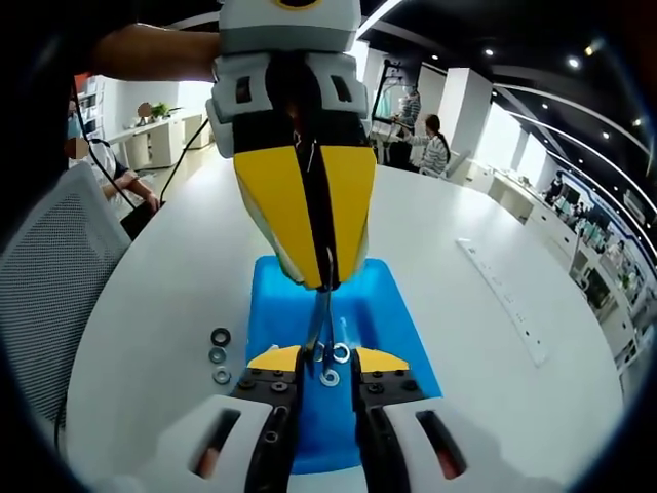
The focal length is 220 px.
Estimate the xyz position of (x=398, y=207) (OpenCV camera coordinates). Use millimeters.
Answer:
(150, -94, 449)

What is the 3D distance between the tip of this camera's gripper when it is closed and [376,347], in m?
0.07

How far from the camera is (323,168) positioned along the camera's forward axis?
0.07 metres

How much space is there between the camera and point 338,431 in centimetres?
12.0

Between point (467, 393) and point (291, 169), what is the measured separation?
0.24 meters

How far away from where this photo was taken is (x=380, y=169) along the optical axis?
67.6 cm

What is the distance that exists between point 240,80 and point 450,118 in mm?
4466

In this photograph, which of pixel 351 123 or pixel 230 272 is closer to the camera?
pixel 351 123

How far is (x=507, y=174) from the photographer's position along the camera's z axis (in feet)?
11.24

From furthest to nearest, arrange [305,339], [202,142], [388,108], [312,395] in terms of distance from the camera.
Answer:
[202,142] → [388,108] → [305,339] → [312,395]

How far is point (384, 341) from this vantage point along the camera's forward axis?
0.18 metres

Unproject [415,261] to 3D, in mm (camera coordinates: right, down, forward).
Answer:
(127, 15, 306)

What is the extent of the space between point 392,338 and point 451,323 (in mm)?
107

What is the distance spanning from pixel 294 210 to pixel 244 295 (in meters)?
0.17

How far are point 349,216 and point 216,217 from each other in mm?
310

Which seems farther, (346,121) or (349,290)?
(349,290)

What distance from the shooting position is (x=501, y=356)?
0.18 m

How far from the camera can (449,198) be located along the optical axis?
0.60 meters

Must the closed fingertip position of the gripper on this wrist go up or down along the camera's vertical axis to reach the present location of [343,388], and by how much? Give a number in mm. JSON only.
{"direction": "down", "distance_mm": 49}

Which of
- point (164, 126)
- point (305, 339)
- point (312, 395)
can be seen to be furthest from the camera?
point (164, 126)

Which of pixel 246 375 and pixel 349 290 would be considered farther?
pixel 349 290

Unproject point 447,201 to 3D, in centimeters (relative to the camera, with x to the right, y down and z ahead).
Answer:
(34.6, -14.7, 56.5)

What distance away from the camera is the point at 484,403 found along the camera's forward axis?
13.8 cm

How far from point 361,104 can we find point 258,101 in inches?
1.81

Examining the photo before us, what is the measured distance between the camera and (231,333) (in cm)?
17.4

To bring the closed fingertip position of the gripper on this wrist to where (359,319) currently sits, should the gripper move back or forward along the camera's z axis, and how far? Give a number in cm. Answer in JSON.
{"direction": "forward", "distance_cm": 8.3}

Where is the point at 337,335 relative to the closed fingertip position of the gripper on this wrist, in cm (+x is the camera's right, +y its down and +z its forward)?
(0.3, 1.6, 6.6)
